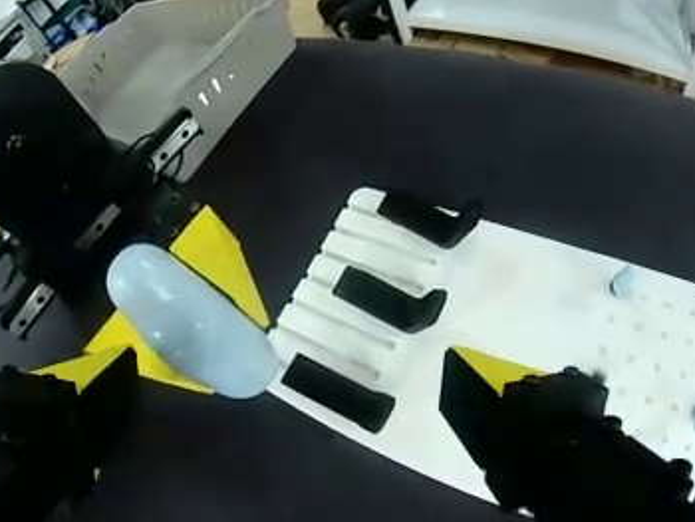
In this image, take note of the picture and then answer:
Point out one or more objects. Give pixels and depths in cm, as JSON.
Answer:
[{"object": "case", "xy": [191, 320], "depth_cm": 9.9}]

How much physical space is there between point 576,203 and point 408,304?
5.57 inches

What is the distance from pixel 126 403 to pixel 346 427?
16.5 cm

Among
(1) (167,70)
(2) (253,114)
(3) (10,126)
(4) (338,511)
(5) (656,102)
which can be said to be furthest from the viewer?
(1) (167,70)

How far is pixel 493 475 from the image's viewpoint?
0.269 feet

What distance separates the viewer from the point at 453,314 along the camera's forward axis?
246mm

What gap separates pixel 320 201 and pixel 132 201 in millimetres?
172

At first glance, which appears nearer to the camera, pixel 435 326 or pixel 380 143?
pixel 435 326

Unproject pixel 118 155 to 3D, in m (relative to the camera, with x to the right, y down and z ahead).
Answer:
(-0.103, -0.046, 0.165)

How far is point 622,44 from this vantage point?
3.413 feet

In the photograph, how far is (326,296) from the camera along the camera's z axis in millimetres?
275

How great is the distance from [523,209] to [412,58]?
7.82 inches

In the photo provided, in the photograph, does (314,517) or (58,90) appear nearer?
(58,90)

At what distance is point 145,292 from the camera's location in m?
0.098

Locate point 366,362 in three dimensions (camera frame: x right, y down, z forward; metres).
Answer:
(0.012, 0.061, 0.248)

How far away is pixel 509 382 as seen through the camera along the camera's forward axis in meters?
0.087

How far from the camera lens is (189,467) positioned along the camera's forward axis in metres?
0.244

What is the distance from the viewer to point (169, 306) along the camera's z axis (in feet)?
0.321
